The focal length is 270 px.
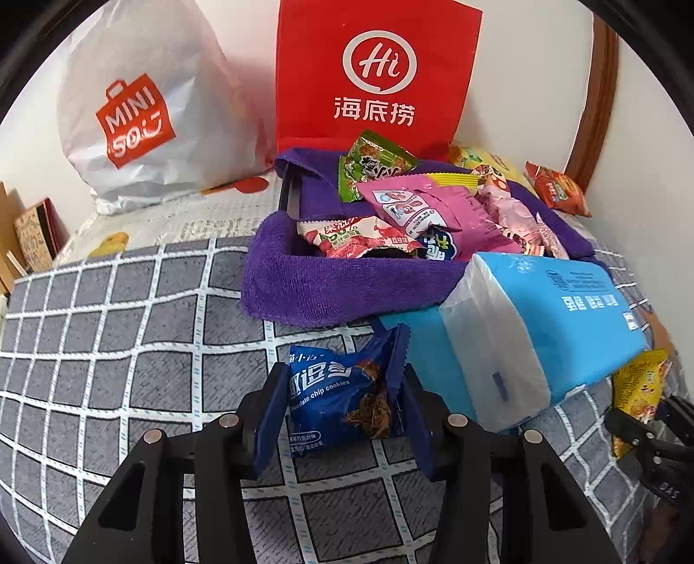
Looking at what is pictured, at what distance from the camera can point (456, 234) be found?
0.156 metres

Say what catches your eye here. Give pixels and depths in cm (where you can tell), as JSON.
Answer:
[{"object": "crumpled white bag", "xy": [144, 109]}, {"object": "fluffy purple towel", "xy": [304, 290], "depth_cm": 13.5}, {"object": "quilted grey bedcover", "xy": [129, 347], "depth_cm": 12.3}, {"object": "glossy blue cookie packet", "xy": [342, 397], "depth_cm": 10.0}, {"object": "stiff red bag", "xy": [378, 73], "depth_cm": 21.4}]

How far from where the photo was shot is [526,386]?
8.8 centimetres

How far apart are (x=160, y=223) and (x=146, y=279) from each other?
9.8cm

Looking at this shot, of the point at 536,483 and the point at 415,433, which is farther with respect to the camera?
the point at 415,433

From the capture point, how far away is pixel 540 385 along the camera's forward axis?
8.1 cm

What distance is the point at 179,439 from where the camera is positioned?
0.065 m

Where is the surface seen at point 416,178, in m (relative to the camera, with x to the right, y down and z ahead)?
(0.058, -0.096, 0.188)

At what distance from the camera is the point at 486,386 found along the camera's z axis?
117 mm

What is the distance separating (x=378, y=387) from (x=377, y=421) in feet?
0.048

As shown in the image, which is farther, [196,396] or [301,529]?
[196,396]

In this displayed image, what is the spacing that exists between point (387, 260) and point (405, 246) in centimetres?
3.2

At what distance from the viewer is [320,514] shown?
0.086 meters

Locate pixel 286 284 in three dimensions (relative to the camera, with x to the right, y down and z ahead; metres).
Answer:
(-0.029, -0.009, 0.135)

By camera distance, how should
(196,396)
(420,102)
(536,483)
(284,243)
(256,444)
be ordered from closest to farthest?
1. (536,483)
2. (256,444)
3. (196,396)
4. (284,243)
5. (420,102)

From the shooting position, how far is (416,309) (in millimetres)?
163

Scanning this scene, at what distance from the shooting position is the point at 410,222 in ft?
0.535

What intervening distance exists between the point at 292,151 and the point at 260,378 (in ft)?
0.754
